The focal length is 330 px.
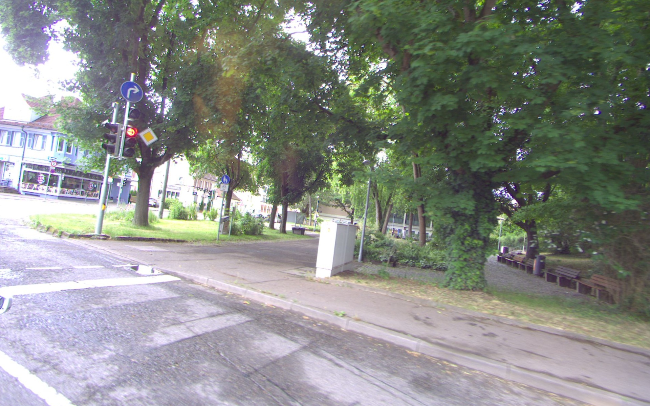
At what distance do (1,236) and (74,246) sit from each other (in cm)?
201

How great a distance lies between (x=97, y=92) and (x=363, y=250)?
12392 millimetres

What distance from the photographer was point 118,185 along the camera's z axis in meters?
38.3

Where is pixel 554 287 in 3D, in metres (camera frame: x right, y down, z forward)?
(8.99, 2.87, 13.20)

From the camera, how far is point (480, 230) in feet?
24.5

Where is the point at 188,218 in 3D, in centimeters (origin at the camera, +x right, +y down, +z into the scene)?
(-1287, 61, 3124)

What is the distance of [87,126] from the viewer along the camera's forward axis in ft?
45.5

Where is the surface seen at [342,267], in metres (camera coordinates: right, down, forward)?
(0.42, 1.42, 8.95)

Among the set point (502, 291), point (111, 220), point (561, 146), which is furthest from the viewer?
point (111, 220)

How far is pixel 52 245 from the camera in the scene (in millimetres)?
8279

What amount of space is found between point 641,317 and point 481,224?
159 inches

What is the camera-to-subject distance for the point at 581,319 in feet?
21.8

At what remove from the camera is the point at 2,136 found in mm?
37477

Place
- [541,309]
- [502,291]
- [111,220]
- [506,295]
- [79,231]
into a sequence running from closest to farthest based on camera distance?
[541,309] < [506,295] < [502,291] < [79,231] < [111,220]

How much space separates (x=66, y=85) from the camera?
45.9 ft

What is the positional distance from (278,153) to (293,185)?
419 cm

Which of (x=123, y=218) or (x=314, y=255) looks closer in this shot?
(x=314, y=255)

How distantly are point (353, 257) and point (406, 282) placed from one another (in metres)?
1.91

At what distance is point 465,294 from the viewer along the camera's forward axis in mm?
7782

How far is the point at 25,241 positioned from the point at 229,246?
6.78 metres

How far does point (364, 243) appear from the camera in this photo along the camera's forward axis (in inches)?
576

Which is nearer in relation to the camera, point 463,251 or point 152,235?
point 463,251

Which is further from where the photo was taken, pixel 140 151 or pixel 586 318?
pixel 140 151
